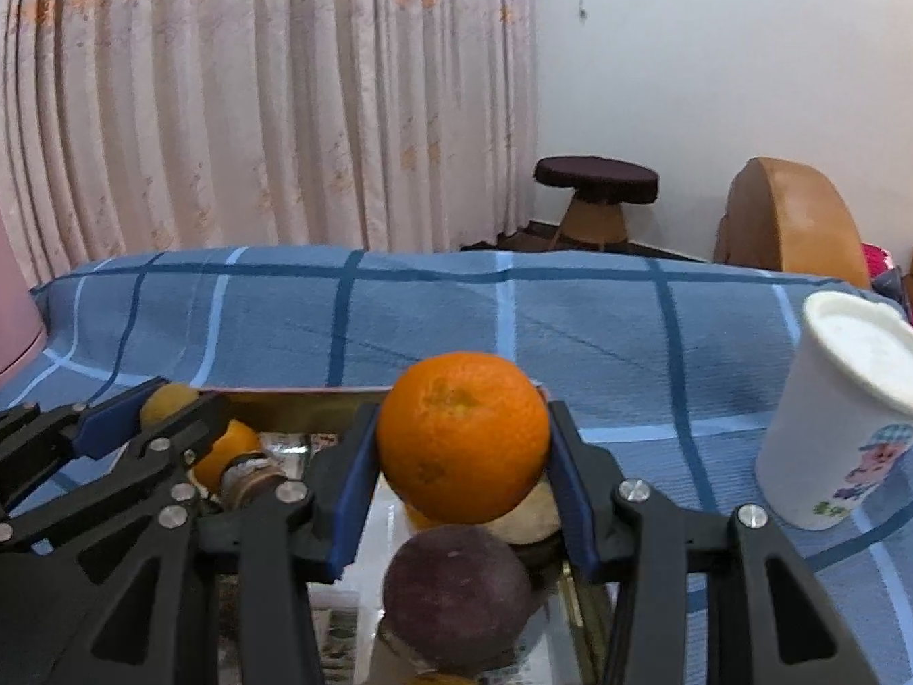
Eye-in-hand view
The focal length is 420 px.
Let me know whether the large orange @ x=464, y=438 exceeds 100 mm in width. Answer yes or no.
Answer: no
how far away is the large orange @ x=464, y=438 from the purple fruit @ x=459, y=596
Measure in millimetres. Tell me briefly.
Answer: About 53 mm.
